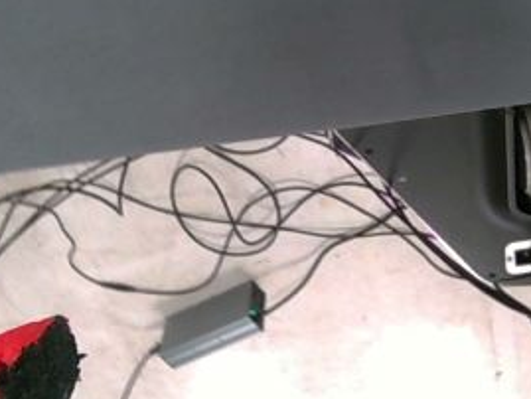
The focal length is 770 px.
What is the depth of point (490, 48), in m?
0.232
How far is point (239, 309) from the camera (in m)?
1.364
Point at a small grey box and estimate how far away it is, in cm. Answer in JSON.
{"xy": [212, 326], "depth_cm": 136.8}
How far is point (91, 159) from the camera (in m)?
0.247
